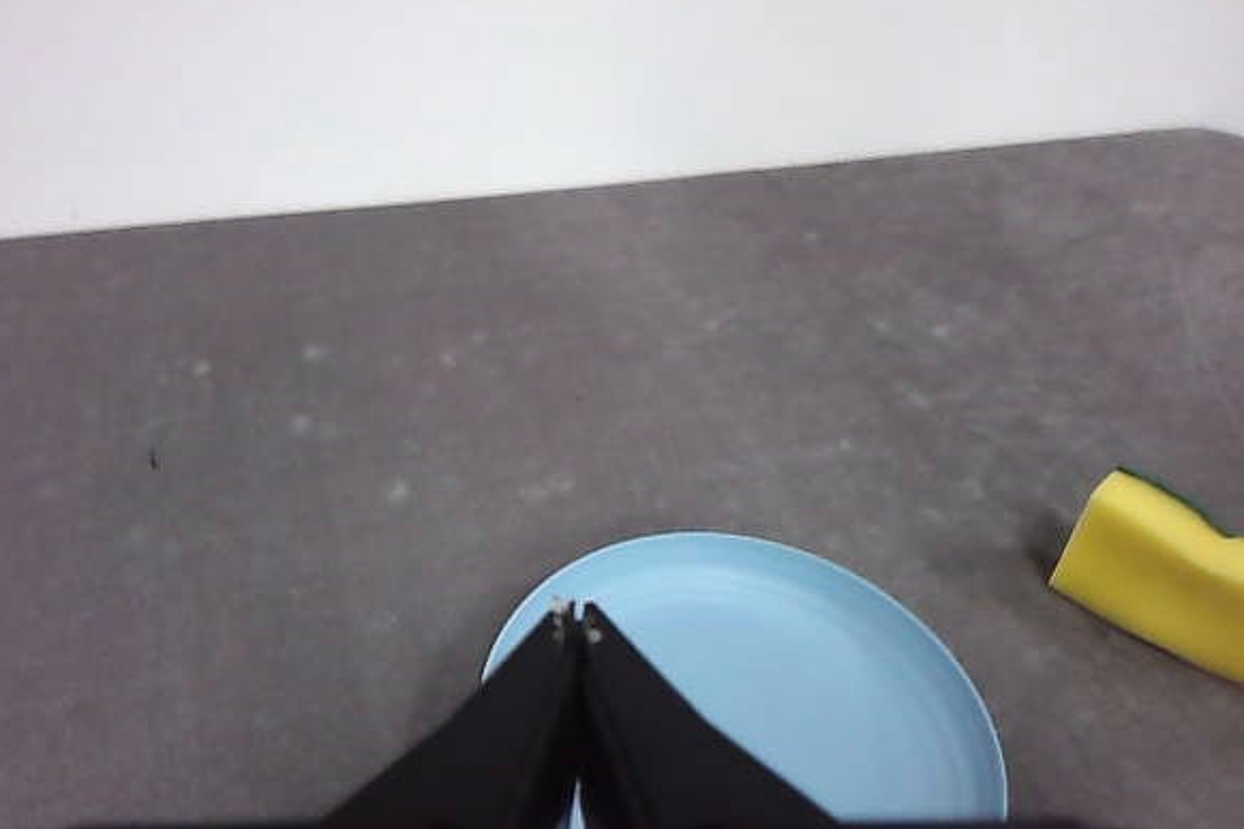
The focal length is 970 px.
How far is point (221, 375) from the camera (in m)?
0.581
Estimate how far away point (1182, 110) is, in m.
1.021
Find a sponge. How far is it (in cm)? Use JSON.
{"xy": [1153, 596], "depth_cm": 44.6}
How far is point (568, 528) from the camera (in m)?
0.497
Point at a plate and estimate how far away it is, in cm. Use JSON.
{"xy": [784, 699], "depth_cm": 41.7}
